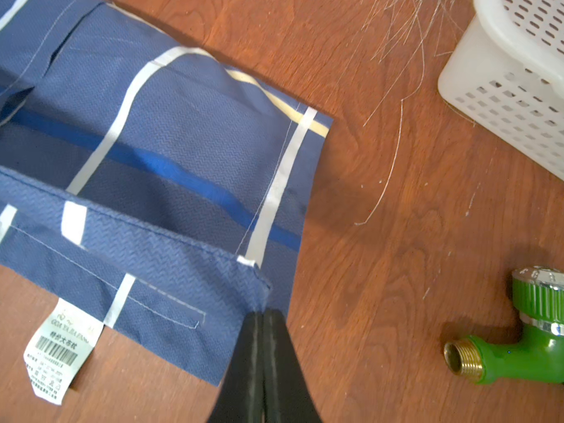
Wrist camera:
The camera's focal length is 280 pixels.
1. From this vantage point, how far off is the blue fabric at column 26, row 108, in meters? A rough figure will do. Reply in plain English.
The blue fabric at column 26, row 108 sits 0.21 m from the camera.
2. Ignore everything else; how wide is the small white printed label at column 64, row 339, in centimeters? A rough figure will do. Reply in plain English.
The small white printed label at column 64, row 339 is roughly 4 cm across.
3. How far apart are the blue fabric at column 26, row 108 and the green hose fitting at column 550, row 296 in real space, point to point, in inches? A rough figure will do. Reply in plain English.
The green hose fitting at column 550, row 296 lies at a distance from the blue fabric at column 26, row 108 of about 15 in.
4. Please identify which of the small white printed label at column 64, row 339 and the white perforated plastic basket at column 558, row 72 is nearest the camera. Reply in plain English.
Of the small white printed label at column 64, row 339 and the white perforated plastic basket at column 558, row 72, nearest the camera position is the white perforated plastic basket.
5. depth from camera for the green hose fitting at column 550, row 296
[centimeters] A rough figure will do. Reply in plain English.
Along the camera's viewing axis, the green hose fitting at column 550, row 296 is 19 cm out.
